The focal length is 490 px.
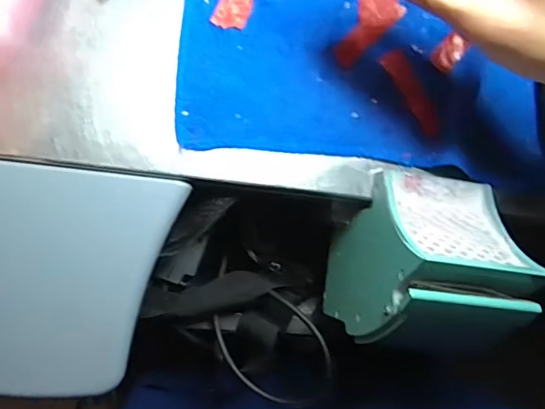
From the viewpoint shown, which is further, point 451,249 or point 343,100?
point 343,100

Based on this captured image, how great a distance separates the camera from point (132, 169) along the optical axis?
0.978ft

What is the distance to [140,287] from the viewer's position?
0.31 meters

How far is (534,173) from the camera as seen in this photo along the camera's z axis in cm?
34.7

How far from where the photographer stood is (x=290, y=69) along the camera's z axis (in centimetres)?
31.9

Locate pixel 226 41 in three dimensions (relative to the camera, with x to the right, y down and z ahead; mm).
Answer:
(-29, -101, 311)

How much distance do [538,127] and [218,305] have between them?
262mm

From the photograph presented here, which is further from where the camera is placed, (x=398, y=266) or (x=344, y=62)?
(x=344, y=62)

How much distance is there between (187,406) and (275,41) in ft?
1.03

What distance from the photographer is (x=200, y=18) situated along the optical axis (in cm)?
30.8

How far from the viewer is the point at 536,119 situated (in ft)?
1.15

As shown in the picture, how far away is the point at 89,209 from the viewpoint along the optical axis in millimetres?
293

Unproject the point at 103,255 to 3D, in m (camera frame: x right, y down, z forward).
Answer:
(-0.104, 0.031, 0.297)

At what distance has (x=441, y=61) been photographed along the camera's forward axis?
0.34 metres

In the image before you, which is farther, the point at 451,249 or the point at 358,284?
the point at 358,284

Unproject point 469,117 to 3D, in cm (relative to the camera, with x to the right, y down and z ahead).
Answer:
(13.2, -5.8, 34.5)

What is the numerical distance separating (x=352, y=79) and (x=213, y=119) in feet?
0.31

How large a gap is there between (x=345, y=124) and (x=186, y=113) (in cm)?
10.2

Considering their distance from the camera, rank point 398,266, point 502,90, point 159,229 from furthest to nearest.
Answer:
point 502,90 > point 159,229 > point 398,266

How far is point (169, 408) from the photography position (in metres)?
0.43

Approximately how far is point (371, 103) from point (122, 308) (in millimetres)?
208

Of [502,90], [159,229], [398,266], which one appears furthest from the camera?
[502,90]
